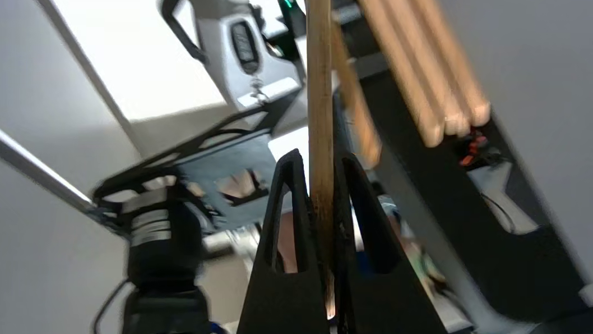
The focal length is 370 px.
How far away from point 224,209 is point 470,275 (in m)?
0.295

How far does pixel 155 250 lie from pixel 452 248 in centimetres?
28.1

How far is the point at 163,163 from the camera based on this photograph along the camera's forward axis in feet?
1.280

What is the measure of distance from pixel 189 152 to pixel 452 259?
272 millimetres

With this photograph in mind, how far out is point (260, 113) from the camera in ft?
1.279

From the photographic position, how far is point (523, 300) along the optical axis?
8.93 inches

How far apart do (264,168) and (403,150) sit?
163mm

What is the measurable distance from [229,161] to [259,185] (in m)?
0.057

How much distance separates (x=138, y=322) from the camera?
0.337 meters

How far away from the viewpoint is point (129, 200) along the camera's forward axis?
412 millimetres

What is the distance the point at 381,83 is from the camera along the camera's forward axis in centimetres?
36.0

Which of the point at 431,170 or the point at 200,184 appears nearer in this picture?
the point at 431,170

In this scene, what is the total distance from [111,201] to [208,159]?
132mm

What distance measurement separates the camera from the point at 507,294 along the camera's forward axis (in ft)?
0.754

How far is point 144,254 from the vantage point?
1.201 ft

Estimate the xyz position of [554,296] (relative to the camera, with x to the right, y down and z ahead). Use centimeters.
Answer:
(15.9, 8.0, 22.6)

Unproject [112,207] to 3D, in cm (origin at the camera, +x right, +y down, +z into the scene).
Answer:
(-21.5, 4.8, 41.3)

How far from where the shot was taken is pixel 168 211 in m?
0.399

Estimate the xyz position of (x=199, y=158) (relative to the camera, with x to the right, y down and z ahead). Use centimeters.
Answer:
(-10.4, -0.9, 38.5)
